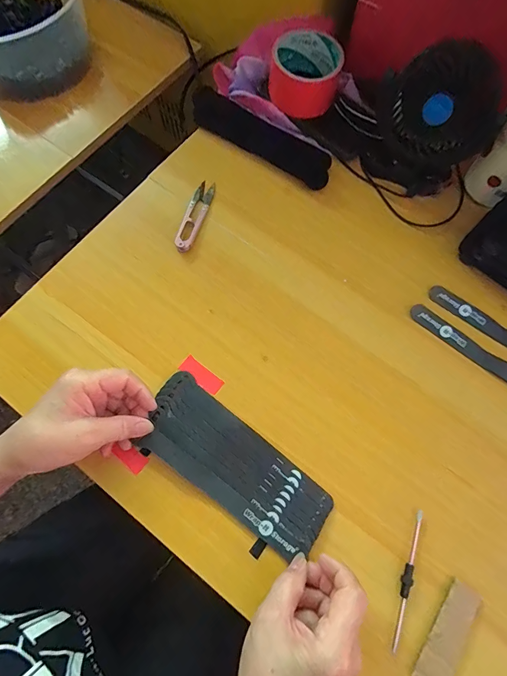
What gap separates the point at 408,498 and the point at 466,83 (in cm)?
42.5

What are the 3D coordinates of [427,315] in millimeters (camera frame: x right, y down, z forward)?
(194, -25, 385)

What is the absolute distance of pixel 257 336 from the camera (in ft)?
1.253

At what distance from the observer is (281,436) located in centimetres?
35.1

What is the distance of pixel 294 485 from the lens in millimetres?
327

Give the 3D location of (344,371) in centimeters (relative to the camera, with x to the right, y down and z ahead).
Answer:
(9.6, 3.6, 36.9)

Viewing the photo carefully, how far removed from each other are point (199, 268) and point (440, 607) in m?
0.403

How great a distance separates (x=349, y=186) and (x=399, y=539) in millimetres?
395

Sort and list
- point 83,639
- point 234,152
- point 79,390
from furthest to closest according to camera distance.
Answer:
point 234,152 → point 83,639 → point 79,390

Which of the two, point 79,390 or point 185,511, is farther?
point 185,511

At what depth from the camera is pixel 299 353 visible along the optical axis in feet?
1.223

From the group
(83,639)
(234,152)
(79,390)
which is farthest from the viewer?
(234,152)

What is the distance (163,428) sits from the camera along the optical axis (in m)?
0.344

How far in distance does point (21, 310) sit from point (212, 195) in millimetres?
259

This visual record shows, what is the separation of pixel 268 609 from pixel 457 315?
340 mm

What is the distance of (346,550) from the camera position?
12.50 inches

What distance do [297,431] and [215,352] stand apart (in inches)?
4.72

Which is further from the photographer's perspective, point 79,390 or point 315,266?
point 315,266

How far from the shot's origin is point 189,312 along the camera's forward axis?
1.293ft

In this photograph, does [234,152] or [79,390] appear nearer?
[79,390]

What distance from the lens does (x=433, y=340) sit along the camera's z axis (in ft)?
1.237

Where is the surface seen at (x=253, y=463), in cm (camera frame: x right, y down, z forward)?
(0.0, 12.1, 33.4)

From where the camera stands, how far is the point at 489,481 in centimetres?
33.5
